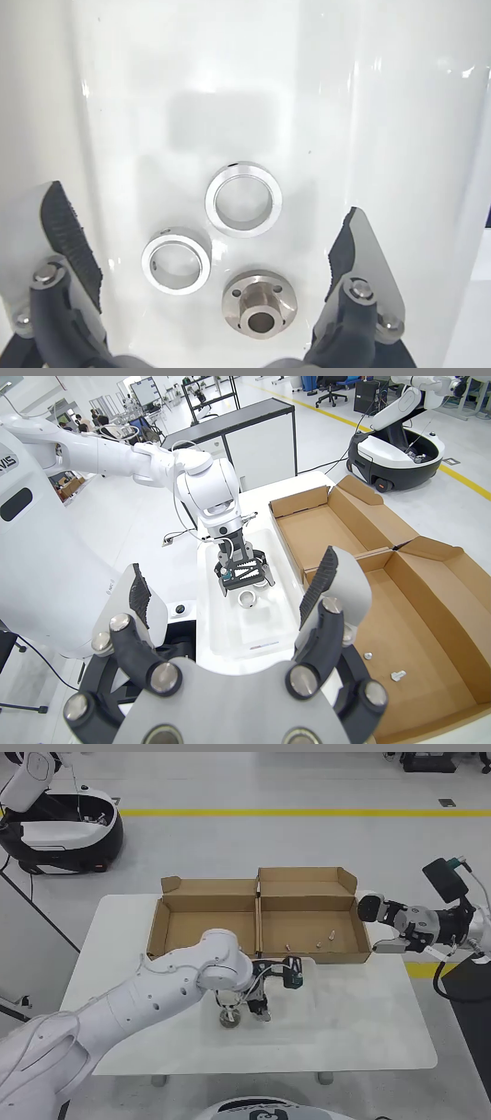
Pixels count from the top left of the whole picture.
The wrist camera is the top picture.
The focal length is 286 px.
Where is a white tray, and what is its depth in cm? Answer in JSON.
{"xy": [14, 118], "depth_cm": 18.2}
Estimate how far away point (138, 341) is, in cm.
23.9
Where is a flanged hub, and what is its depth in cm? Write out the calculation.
Pixel: (260, 303)
Endpoints: (227, 285), (291, 322)
Span in the image = √((291 − 227)² + (322 − 285)²) = 74 px
Real span ≈ 5.6 cm
Depth = focal length × real span ÷ span in the image = 286 × 5.6 ÷ 74 = 21.6 cm
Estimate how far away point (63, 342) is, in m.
0.068
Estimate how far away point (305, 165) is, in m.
0.186
